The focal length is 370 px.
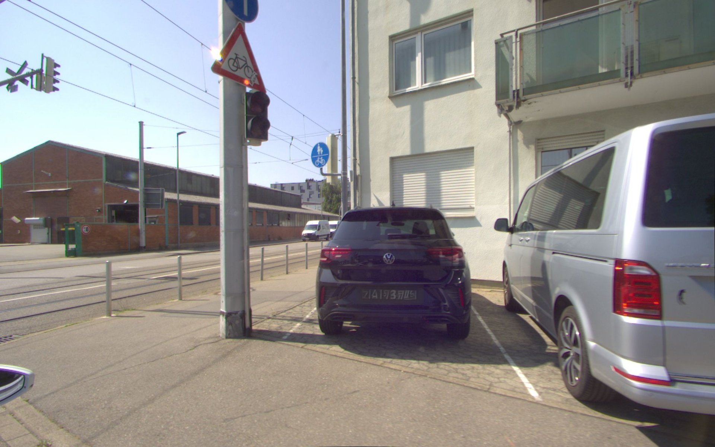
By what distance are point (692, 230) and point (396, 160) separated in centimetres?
692

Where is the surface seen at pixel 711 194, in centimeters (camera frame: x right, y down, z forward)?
(193, -19, 199)

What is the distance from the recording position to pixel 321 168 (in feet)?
28.4

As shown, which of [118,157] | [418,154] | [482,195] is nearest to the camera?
[482,195]

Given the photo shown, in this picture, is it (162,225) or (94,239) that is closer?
(94,239)

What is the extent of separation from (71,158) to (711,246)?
135 ft

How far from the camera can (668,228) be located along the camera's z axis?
6.46ft

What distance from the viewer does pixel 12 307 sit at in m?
7.17

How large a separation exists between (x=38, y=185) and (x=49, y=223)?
3.85m

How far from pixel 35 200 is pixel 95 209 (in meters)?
7.20

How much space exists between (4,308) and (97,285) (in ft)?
8.90

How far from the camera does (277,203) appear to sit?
59956 millimetres

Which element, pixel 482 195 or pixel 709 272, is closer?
pixel 709 272

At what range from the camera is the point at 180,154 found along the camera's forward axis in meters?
30.3

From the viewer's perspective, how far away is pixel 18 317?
6.40 metres

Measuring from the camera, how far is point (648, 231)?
2032 mm

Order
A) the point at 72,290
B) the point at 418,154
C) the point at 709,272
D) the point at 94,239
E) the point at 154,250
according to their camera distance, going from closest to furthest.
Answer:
the point at 709,272, the point at 418,154, the point at 72,290, the point at 94,239, the point at 154,250

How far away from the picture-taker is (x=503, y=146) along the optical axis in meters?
7.26

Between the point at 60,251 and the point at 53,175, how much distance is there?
13005 millimetres

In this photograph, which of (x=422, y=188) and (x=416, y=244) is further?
(x=422, y=188)

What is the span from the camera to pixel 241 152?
14.6 ft

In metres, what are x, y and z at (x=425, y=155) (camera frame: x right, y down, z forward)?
(1.52, -1.63, 8.27)

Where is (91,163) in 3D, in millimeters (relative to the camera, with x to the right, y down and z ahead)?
(-22960, -5534, 31557)
